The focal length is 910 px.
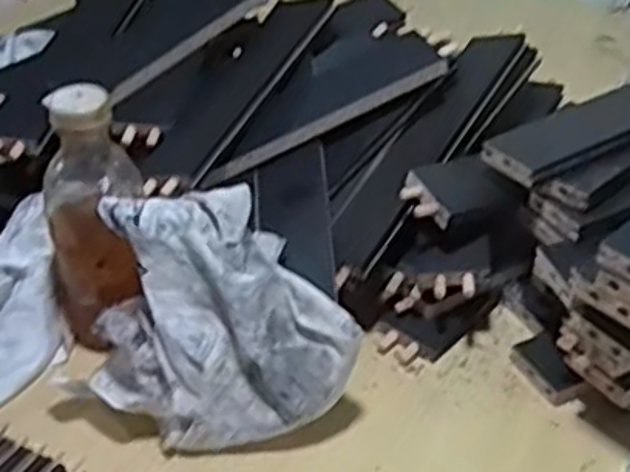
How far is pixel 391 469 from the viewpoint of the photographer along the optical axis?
2.010 feet

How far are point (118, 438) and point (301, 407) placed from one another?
138 mm

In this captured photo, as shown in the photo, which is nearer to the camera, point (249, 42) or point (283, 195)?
point (283, 195)

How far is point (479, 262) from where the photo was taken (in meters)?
0.70

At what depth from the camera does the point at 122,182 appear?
2.080 ft

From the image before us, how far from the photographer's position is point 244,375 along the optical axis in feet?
2.02

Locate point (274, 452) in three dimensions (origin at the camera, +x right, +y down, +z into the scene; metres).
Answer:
(-0.028, 0.150, 0.619)

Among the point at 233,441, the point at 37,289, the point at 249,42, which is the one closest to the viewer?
the point at 233,441

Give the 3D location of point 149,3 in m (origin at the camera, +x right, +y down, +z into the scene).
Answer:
(-0.164, -0.230, 0.908)

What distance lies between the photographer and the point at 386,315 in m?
0.71

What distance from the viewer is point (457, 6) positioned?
120.0 centimetres

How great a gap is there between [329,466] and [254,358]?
0.09 meters

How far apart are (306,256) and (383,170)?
0.423 feet

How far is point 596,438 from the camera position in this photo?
62.8cm

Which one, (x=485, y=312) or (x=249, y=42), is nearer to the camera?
(x=485, y=312)

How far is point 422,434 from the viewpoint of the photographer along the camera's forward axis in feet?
2.09

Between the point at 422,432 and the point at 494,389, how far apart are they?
70mm

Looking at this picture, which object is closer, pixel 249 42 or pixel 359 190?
pixel 359 190

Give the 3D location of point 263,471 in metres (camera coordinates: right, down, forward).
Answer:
(-0.035, 0.161, 0.610)

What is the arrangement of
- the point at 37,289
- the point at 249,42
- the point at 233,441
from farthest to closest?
the point at 249,42 → the point at 37,289 → the point at 233,441

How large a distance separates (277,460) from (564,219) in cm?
27.3

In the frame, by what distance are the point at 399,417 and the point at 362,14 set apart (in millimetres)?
428

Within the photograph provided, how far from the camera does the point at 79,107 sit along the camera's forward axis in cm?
60.7
